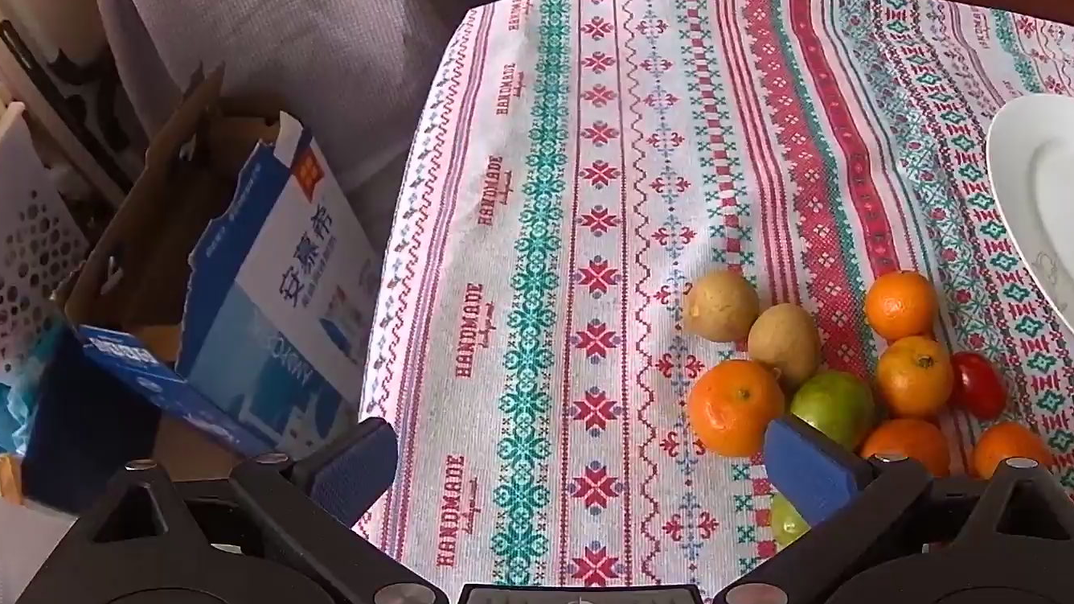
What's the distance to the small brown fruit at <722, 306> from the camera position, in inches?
I'd say 8in.
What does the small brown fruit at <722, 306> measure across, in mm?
Best guess: 25mm.
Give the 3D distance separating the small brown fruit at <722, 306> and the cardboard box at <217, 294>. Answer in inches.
It comes to 13in.
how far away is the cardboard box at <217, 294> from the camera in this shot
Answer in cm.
Approximately 36cm.
